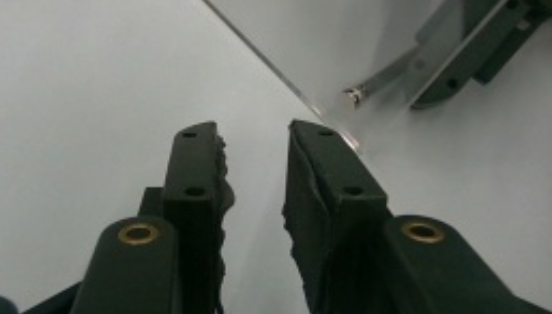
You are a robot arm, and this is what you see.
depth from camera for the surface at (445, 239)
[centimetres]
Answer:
8 centimetres
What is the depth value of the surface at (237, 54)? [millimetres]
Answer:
174 millimetres
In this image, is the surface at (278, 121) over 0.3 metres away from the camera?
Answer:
no
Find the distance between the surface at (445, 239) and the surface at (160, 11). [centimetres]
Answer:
14 centimetres
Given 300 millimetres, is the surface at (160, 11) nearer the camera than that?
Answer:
yes
